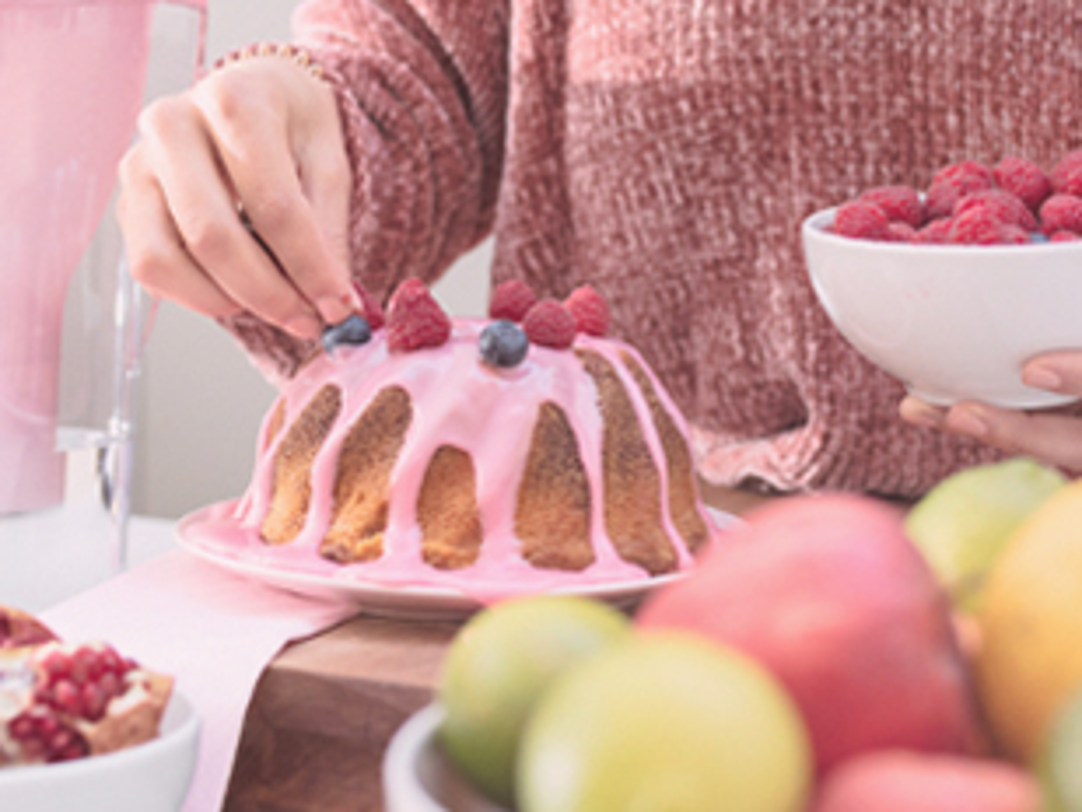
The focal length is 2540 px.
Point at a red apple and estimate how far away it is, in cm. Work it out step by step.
Position in the image: (835, 624)
Opposite edges: (723, 537), (982, 740)
Size in the image = √((982 − 723)² + (740 − 537)²) = 329 px
Actual size ≈ 7.5 cm
Depth = focal length × actual size / size in the image = 2540 × 7.5 / 329 = 57.9 cm
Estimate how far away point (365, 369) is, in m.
1.127
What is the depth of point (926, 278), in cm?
103.1
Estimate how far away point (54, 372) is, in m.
1.042
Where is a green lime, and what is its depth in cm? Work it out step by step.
Position in the image: (512, 677)
Opposite edges: (453, 761), (572, 596)
Size in the image = √((572 − 453)² + (761 − 596)²) = 203 px
Actual size ≈ 4.9 cm
Depth = focal length × actual size / size in the image = 2540 × 4.9 / 203 = 61.3 cm
